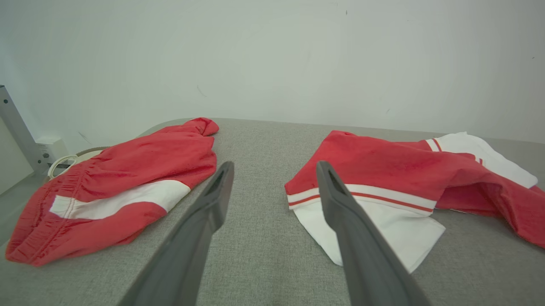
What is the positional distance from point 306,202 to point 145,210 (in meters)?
0.157

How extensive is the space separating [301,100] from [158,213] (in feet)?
1.619

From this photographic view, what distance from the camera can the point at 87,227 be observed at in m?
0.179

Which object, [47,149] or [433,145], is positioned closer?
[433,145]

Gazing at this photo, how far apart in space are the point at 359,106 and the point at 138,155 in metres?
0.560

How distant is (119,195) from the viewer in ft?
0.680

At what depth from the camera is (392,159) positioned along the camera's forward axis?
0.734 feet

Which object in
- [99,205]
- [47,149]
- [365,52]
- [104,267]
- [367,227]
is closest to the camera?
[367,227]

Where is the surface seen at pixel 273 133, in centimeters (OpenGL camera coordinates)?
(0.1, 5.7, -39.2)

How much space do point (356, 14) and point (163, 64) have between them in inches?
20.33

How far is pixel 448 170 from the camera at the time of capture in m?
0.207

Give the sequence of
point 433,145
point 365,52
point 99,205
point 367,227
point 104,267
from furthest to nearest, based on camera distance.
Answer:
point 365,52 > point 433,145 > point 99,205 > point 104,267 > point 367,227

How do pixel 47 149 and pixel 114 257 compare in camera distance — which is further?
pixel 47 149

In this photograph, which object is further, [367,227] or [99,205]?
[99,205]

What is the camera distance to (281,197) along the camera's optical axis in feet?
0.799

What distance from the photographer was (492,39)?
1.562 ft

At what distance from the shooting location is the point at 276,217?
8.68 inches

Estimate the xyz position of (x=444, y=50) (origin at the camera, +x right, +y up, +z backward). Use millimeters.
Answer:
(441, 291, -504)

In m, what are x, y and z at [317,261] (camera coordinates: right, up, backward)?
(0.041, -0.090, -0.186)

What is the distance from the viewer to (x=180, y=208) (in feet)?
0.740

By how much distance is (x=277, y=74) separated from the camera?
557 mm

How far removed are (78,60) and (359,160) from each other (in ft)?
2.557

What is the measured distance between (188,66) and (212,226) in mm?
592
